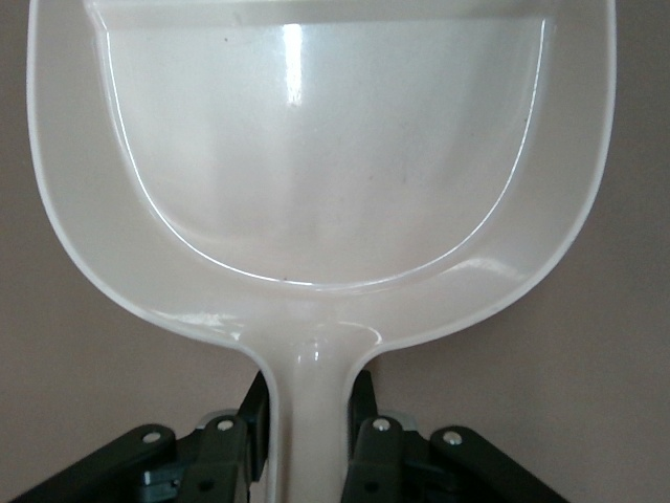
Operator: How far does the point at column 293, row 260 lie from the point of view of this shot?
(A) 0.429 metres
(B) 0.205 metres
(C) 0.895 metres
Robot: B
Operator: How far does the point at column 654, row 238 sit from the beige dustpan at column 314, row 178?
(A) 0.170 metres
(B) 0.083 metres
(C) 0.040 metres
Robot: A
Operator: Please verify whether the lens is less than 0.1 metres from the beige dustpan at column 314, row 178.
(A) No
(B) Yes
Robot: A
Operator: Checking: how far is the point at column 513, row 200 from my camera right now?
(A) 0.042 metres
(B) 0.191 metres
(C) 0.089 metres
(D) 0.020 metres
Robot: B
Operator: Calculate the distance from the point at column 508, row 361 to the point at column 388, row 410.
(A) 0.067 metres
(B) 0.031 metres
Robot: A
